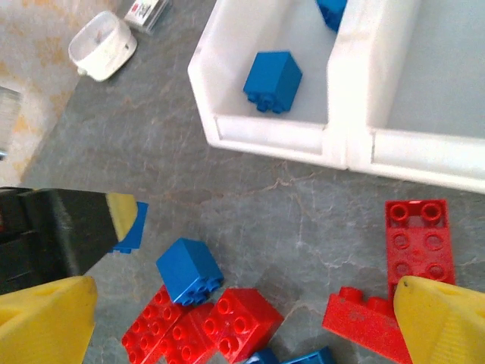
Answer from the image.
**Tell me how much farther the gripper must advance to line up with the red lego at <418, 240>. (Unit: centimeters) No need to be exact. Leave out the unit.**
6

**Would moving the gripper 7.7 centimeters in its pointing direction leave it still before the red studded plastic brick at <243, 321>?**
No.

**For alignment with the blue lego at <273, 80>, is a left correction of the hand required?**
No.

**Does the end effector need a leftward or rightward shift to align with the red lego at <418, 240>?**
right

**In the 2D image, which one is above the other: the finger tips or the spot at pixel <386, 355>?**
The finger tips.

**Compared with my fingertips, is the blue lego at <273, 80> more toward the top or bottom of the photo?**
Top.

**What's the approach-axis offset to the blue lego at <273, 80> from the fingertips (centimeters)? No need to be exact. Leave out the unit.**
18

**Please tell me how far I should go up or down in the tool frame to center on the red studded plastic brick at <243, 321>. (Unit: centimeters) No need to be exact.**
8 down

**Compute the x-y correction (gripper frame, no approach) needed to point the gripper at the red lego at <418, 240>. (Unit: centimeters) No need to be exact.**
10 right, 3 down

